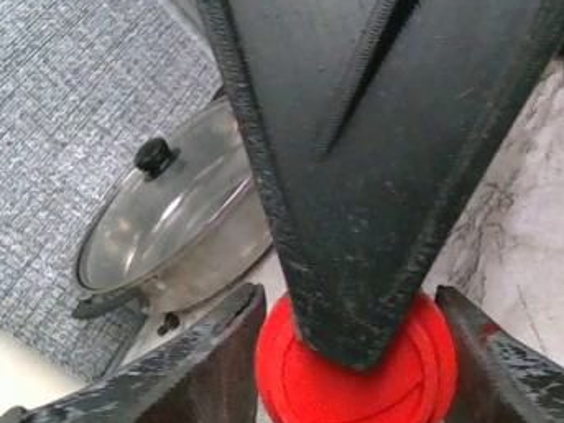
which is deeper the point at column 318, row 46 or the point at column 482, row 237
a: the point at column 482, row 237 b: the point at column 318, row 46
a
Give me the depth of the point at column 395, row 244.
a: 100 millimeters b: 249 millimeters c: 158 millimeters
a
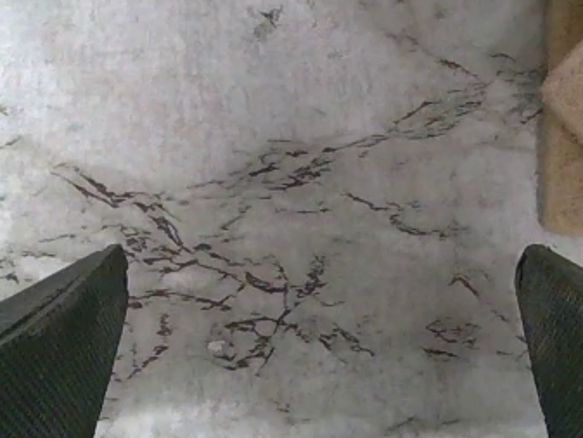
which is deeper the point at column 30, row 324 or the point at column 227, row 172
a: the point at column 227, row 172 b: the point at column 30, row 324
a
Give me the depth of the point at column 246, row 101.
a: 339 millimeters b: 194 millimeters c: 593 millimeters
b
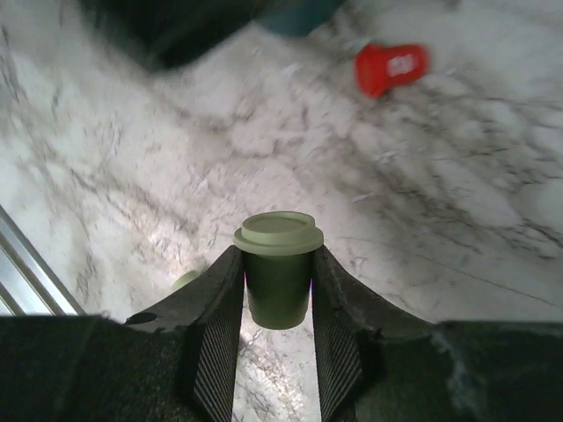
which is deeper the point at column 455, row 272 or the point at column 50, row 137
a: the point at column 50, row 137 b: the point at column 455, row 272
a
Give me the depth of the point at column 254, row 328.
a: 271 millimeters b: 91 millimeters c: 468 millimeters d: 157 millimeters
a
